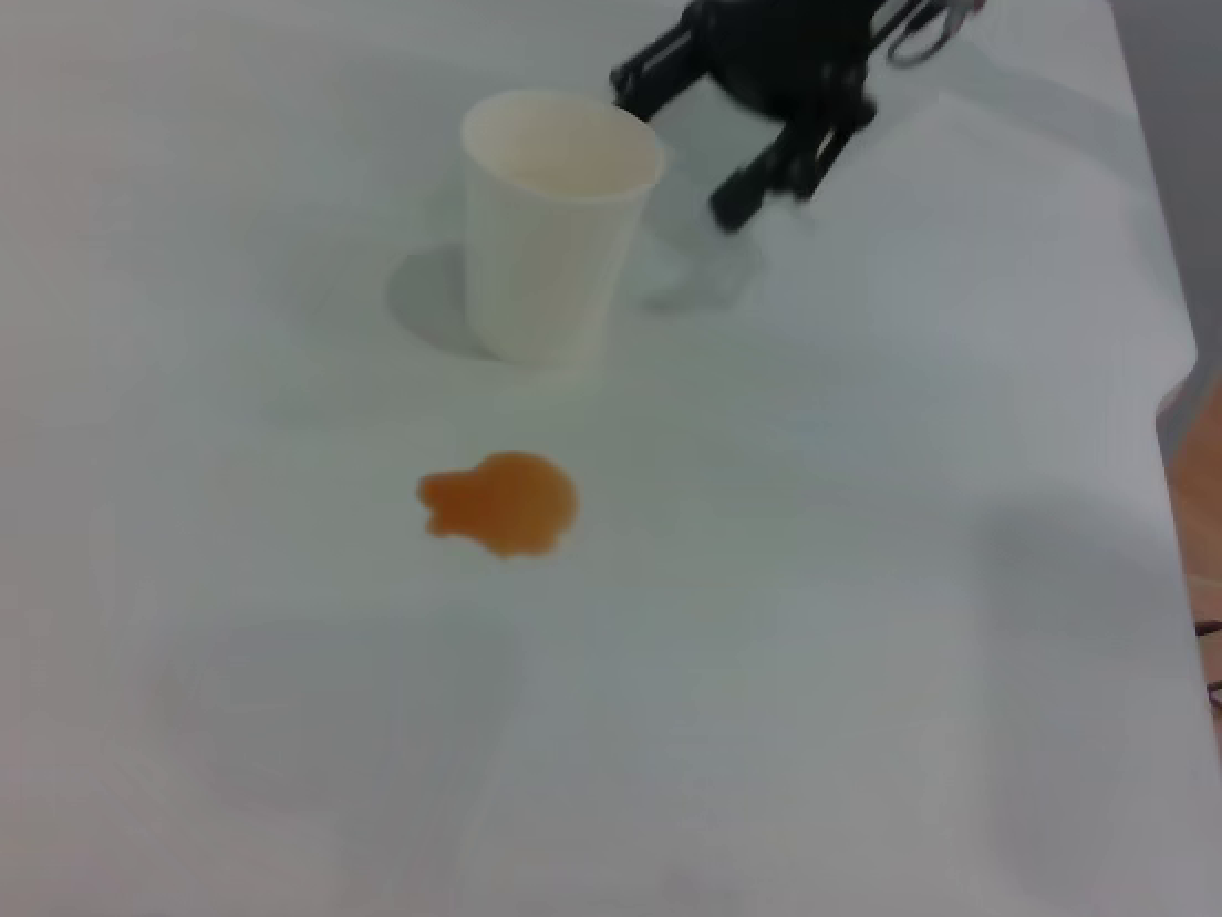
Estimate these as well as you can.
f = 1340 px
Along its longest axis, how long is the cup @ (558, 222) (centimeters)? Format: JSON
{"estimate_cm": 10.2}

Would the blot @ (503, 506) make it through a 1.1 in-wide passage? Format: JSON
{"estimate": false}

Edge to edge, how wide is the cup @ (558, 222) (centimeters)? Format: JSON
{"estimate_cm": 6.2}

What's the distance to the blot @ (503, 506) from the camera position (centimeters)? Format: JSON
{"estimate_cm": 45.3}

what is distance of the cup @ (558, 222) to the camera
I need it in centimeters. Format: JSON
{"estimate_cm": 45.1}

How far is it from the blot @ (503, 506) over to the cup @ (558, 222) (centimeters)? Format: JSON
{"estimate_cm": 9.7}

